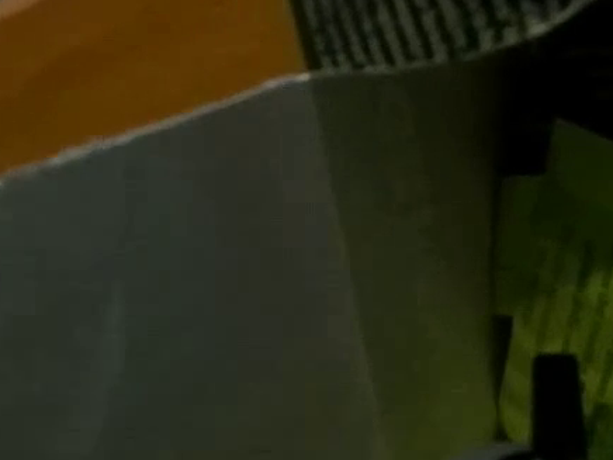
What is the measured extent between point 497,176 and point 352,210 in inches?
1.73

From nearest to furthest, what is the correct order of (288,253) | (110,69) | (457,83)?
(288,253), (457,83), (110,69)

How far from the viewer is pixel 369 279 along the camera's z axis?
166mm

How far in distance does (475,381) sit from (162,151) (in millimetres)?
82

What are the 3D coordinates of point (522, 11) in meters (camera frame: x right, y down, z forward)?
(0.028, -0.028, 0.132)

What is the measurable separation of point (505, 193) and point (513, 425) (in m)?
0.045

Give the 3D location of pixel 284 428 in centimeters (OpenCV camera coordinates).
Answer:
(-0.3, 3.0, 15.7)

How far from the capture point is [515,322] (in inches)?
7.60

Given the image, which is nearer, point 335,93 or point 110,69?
point 335,93

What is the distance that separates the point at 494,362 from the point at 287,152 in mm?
70

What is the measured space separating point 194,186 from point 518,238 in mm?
74

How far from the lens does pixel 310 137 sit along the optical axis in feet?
0.502

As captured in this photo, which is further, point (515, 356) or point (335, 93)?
point (515, 356)

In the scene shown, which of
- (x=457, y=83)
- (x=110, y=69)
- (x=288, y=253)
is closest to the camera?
(x=288, y=253)

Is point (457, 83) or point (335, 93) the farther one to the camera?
point (457, 83)

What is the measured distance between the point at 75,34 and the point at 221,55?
0.157 feet

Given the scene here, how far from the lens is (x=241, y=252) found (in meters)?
0.148

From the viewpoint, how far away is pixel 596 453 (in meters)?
0.174

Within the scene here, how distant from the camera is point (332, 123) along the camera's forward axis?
0.156 meters

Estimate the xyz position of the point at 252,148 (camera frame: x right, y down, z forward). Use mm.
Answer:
(-7, -11, 148)

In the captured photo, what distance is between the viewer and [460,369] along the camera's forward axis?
0.618 feet

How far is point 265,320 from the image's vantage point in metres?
0.152

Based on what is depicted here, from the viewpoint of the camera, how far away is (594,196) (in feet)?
0.590
